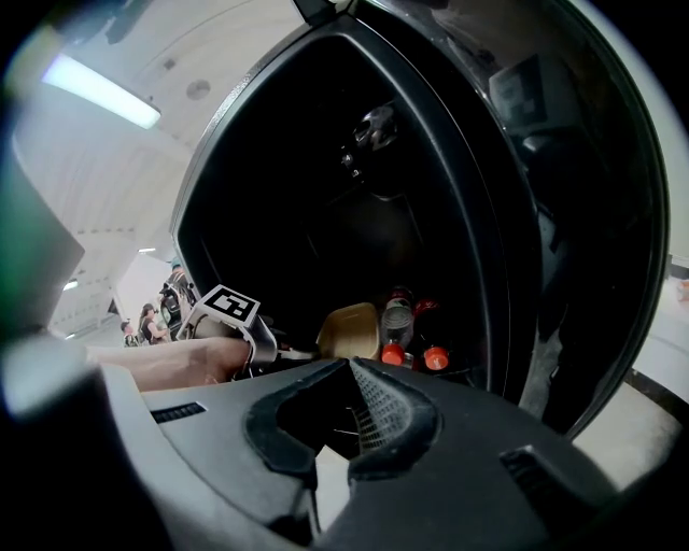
Question: Which of the surface at (259, 338) or the surface at (242, 301) is the shorter distance from the camera?
Answer: The surface at (259, 338).

Question: Which of the surface at (212, 147) or the surface at (475, 262) is the shorter distance from the camera?
Answer: The surface at (475, 262).

Question: Which of the surface at (472, 223) or the surface at (259, 328) is the shorter distance from the camera?
Answer: The surface at (472, 223).

Question: Please give distance of the surface at (472, 223) from the surface at (212, 147). In centimetres, please. No need to be exact.
Answer: Approximately 24 cm.

Question: Estimate the true distance between the surface at (478, 277) and the surface at (475, 262). In centimetres, please. No need to be exact.
Answer: Approximately 1 cm.

Question: Estimate the distance from the camera to the surface at (478, 277). In centimetres, please. No need to be exact.
Answer: Approximately 8 cm.

Question: Kindly provide the distance between the surface at (259, 328) and the surface at (242, 301). In centimetres, please. No need to be exact.
Answer: Approximately 5 cm.

